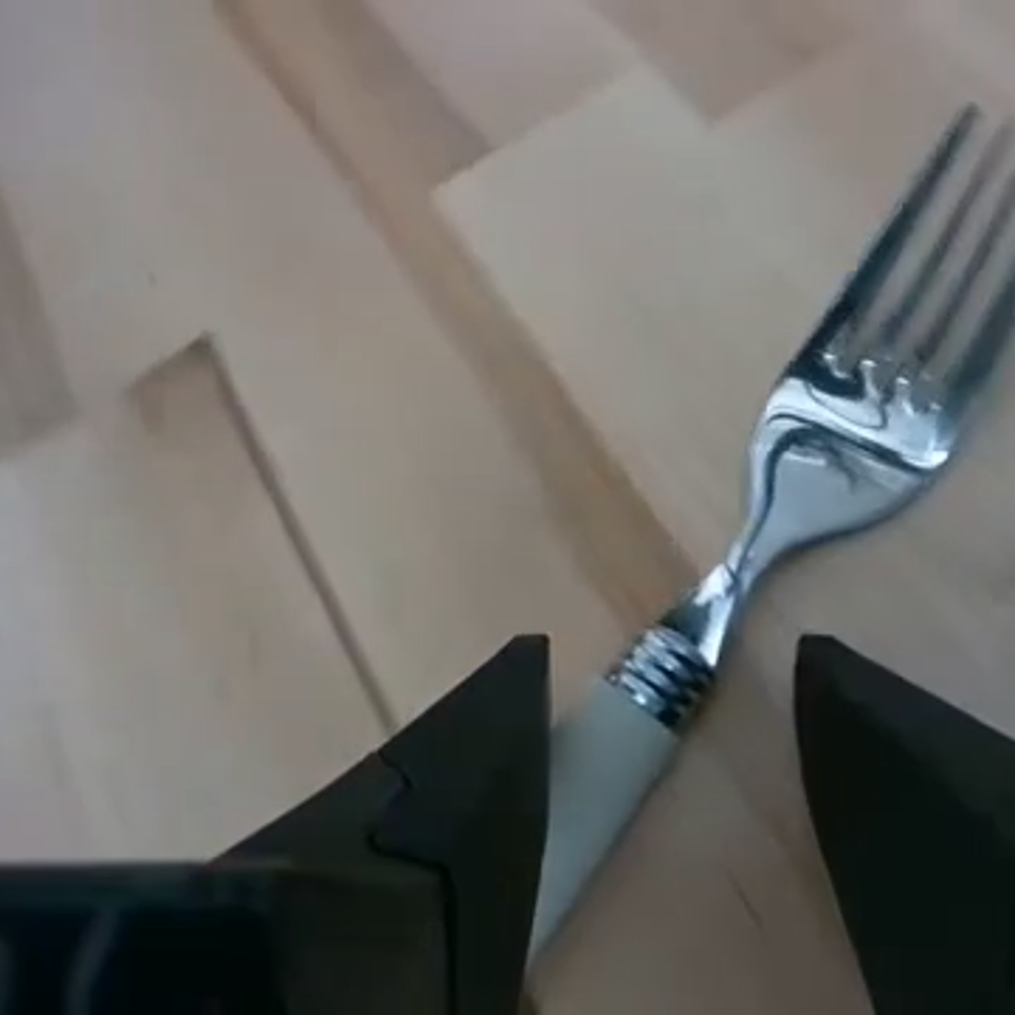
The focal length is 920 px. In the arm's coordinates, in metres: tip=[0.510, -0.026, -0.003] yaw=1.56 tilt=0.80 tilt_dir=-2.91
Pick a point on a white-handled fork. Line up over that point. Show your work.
White-handled fork: at (869, 424)
Going straight down, the gripper lands at: (678, 674)
Offset right in the image ≈ 0.025 m
Offset up in the image ≈ 0.030 m
Image right, in the arm's axes = (cos(yaw), sin(yaw)) = (cos(1.56), sin(1.56)) = (0.011, 1.000)
Image up, in the arm's axes = (-sin(yaw), cos(yaw)) = (-1.000, 0.011)
Move = offset right × image right + offset up × image up = 0.025 × (0.011, 1.000) + 0.030 × (-1.000, 0.011) = (-0.030, 0.025) m
Target = tip + move = (0.510, -0.026) + (-0.030, 0.025) = (0.480, -0.001) m
Distance to move = √((-0.030)² + 0.025²) = 0.039 m
Lined up to begin with (within 0.02 m)? 0.039 ≥ 0.02, so no
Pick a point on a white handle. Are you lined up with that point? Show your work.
White handle: at (601, 776)
Going straight down, the gripper lands at: (678, 674)
Offset right in the image ≈ -0.009 m
Offset up in the image ≈ -0.012 m
Image right, in the arm's axes = (cos(yaw), sin(yaw)) = (cos(1.56), sin(1.56)) = (0.011, 1.000)
Image up, in the arm's axes = (-sin(yaw), cos(yaw)) = (-1.000, 0.011)
Move = offset right × image right + offset up × image up = -0.009 × (0.011, 1.000) + (-0.012) × (-1.000, 0.011) = (0.012, -0.009) m
Target = tip + move = (0.510, -0.026) + (0.012, -0.009) = (0.522, -0.035) m
Distance to move = √(0.012² + (-0.009)²) = 0.015 m
Lined up (within 0.02 m)? 0.015 < 0.02, so yes
